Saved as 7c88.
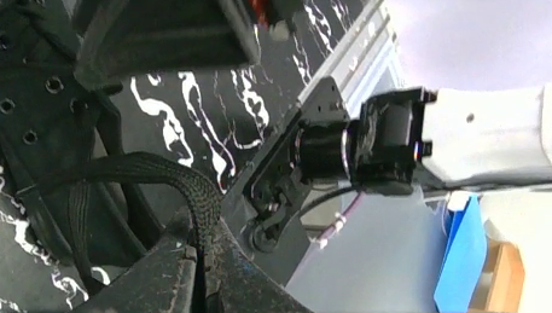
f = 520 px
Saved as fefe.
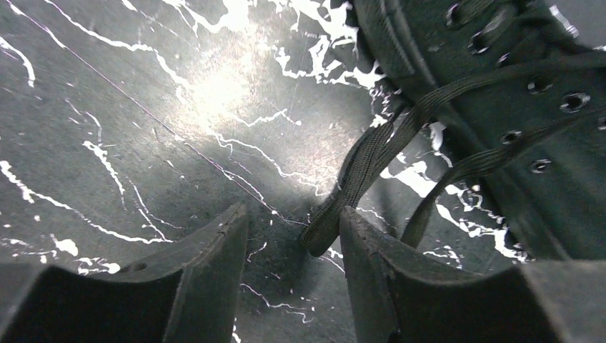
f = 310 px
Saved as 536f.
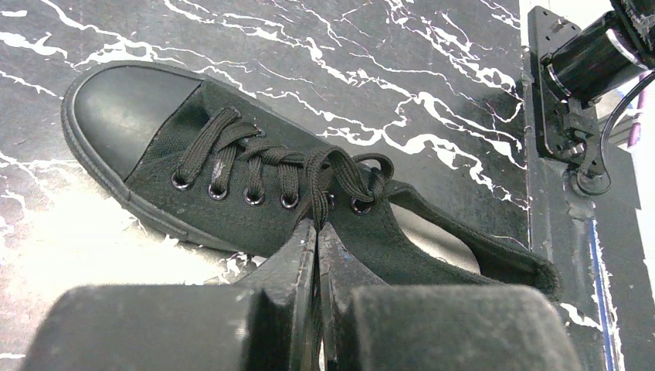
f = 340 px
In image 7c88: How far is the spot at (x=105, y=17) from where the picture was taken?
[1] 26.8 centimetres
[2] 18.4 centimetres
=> [2]
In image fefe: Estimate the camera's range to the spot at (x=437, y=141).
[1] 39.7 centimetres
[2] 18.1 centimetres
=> [2]
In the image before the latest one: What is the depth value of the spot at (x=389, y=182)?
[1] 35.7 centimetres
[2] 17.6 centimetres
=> [2]
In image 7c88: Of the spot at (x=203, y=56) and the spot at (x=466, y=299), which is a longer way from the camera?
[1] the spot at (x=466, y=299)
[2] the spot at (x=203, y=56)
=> [1]
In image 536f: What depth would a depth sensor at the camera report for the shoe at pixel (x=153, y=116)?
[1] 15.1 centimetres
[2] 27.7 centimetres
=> [1]
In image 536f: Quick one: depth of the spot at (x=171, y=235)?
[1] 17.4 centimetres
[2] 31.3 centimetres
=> [1]
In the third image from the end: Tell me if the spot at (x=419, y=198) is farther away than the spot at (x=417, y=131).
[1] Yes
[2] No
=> [1]
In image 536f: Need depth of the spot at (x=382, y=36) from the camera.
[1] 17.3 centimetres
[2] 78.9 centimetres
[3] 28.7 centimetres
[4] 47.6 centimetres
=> [3]
